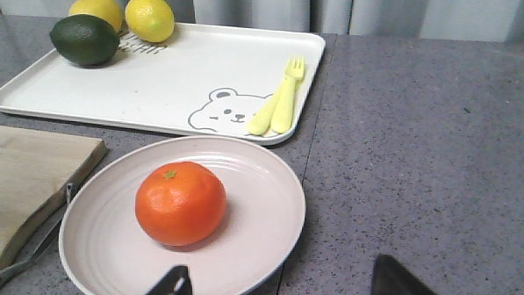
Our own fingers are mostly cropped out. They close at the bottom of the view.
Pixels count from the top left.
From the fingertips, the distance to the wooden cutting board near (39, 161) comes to 39.0cm.
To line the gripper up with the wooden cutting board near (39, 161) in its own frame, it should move 23.4cm to the left and 6.6cm down.
